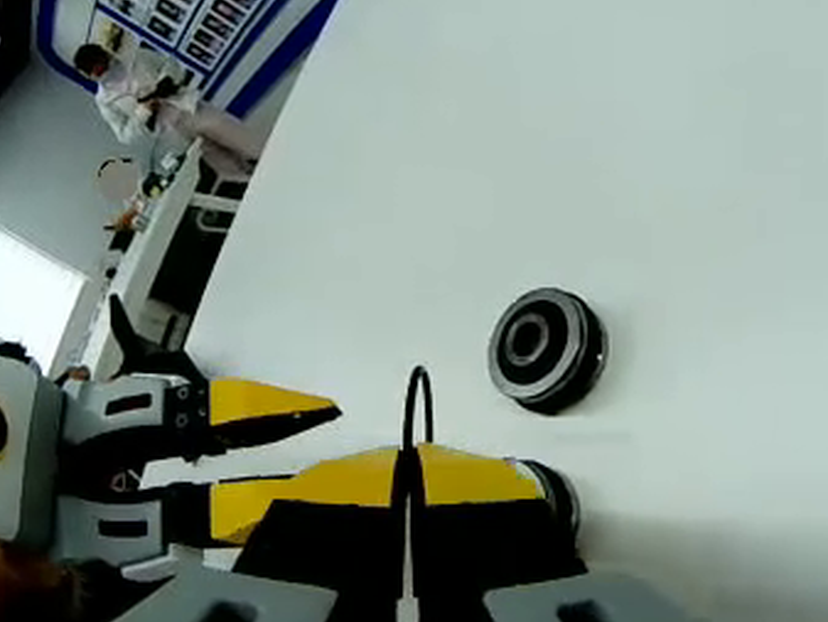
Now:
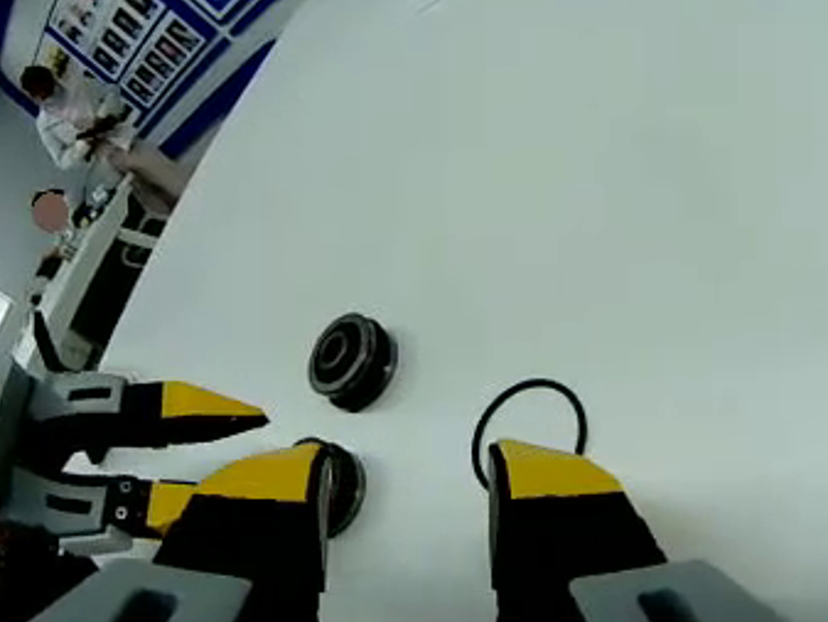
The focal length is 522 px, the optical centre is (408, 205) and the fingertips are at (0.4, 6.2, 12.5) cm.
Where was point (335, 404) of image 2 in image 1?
[528, 406]
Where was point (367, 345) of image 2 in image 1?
[578, 332]
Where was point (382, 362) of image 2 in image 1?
[594, 351]
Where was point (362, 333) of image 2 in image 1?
[567, 316]
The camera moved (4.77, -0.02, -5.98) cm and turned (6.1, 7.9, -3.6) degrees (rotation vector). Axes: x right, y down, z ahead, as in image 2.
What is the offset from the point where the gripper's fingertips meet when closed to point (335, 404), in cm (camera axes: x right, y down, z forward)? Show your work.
Same point in image 1: (528, 406)
Lens distortion: too large to triangulate
Estimated depth: about 22.7 cm
Right of the camera: about -3.4 cm
Down from the camera: about 9.2 cm
From the fingertips = (right, down, depth) - fingertips = (-3.4, 9.2, 22.7) - (0.4, 6.2, 12.5) = (-3.8, 3.0, 10.2) cm
Between the fingers? no
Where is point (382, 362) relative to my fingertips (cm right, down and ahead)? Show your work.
Same point in image 1: (594, 351)
Lens distortion: too large to triangulate
Estimated depth: about 22.1 cm
Right of the camera: about -1.2 cm
Down from the camera: about 6.9 cm
From the fingertips = (right, down, depth) - fingertips = (-1.2, 6.9, 22.1) - (0.4, 6.2, 12.5) = (-1.6, 0.7, 9.6) cm
Between the fingers? no
